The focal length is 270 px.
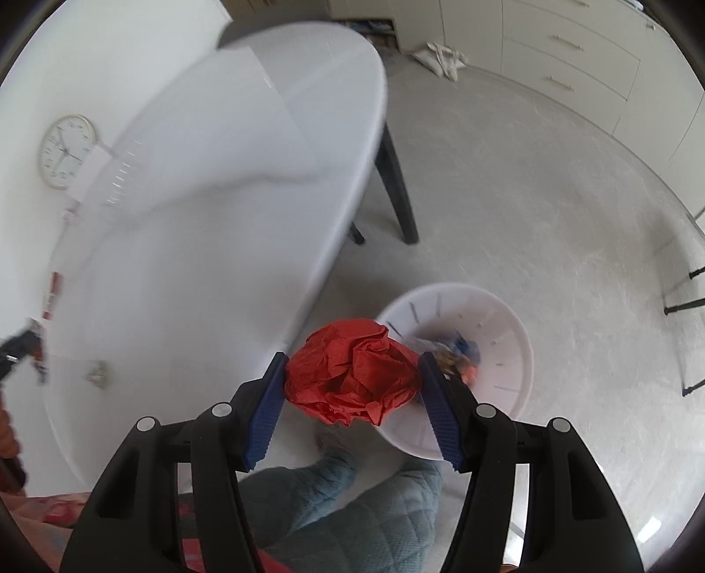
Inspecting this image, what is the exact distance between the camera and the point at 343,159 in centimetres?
20.7

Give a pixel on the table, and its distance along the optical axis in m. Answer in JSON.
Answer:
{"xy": [198, 265], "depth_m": 0.216}

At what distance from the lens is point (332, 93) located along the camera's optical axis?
0.247 meters

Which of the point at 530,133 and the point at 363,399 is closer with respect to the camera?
the point at 363,399

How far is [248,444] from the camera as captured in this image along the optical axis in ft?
0.198

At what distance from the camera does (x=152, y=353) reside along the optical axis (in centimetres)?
20.4

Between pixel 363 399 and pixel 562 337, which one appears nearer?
pixel 363 399

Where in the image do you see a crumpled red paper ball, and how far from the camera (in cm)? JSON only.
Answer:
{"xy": [353, 375], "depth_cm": 9.7}

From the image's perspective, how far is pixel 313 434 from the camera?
0.826 m

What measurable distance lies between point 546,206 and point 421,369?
1.110m

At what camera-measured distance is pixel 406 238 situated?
0.909 metres

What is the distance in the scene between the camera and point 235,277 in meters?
0.199

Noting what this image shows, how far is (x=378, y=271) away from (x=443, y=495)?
0.812 m

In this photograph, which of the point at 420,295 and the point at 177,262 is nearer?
the point at 177,262

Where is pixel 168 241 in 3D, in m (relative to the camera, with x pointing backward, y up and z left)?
(-0.243, 0.053, 0.201)

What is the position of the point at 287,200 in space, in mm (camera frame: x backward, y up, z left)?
(-208, 73, 53)

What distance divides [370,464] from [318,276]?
2.642ft

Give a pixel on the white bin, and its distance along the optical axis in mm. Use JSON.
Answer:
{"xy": [507, 322], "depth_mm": 340}

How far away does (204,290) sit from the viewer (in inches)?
8.07

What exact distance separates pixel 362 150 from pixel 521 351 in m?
0.325
